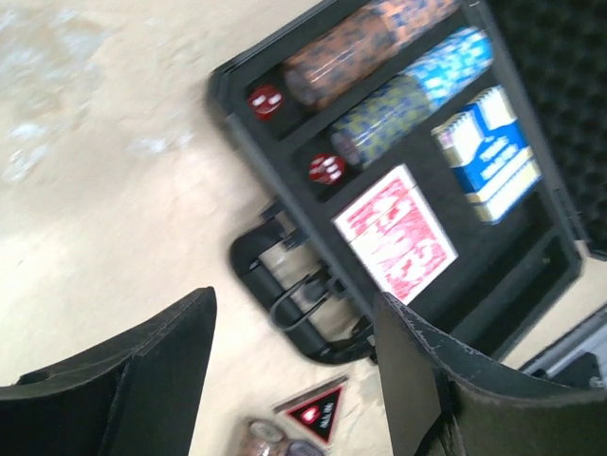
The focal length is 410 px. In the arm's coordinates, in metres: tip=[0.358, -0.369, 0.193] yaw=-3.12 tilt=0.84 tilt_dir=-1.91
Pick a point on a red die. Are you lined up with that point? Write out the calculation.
Red die: at (327, 168)
Spot straight below the gripper: (218, 246)
Offset right in the picture ≈ 0.070 m
Offset up in the picture ≈ 0.057 m
Picture right, in the arm's axes = (cos(yaw), sin(yaw)) = (cos(-3.12), sin(-3.12)) = (-1.000, -0.022)
Picture up, in the arm's axes = (-sin(yaw), cos(yaw)) = (0.022, -1.000)
Move = offset right * picture right + offset up * picture up = 0.070 * (-1.000, -0.022) + 0.057 * (0.022, -1.000) = (-0.069, -0.059) m
New position = tip + move = (0.358, -0.369) + (-0.069, -0.059) = (0.289, -0.428) m
Length of the move = sqrt((-0.069)^2 + (-0.059)^2) = 0.091 m
Lined up (within 0.02 m)? 0.091 >= 0.02, so no
